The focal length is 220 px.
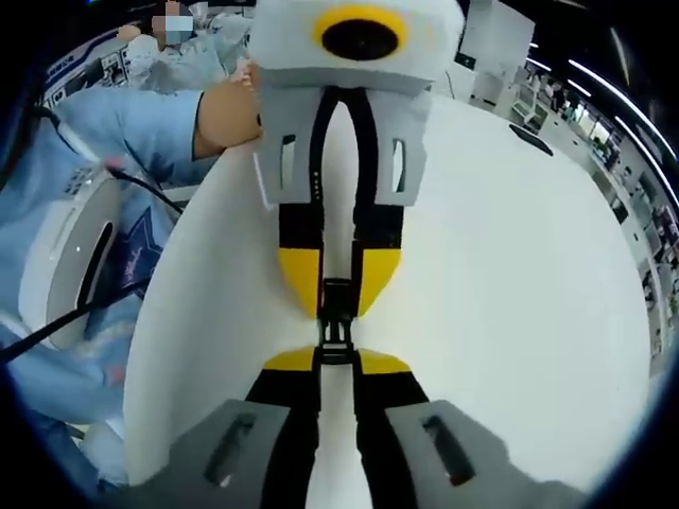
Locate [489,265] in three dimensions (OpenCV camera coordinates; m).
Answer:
(0.129, 0.011, 0.161)

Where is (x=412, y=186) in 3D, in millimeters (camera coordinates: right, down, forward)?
(35, -32, 100)

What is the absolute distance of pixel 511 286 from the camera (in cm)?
15.0

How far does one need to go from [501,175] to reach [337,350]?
30.5cm

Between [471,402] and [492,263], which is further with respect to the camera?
[492,263]

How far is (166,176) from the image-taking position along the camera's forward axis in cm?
23.0

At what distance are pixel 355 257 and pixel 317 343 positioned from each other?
58 millimetres

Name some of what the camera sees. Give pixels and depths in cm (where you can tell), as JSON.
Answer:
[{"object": "light blue sleeve", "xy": [127, 122]}, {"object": "black buckle", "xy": [333, 323], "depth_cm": 12.5}]

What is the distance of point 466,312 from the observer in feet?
0.456

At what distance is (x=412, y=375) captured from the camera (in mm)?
69

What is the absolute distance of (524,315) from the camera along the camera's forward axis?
0.446ft

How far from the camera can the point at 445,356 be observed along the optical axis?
12.3cm

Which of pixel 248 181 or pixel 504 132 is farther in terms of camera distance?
pixel 504 132

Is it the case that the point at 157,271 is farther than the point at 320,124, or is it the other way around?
the point at 157,271

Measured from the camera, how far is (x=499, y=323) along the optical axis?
13.3 cm

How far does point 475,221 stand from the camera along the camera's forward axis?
0.187 m

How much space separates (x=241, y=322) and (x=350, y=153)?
20.0cm

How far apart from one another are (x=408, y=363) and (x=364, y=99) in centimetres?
14.7
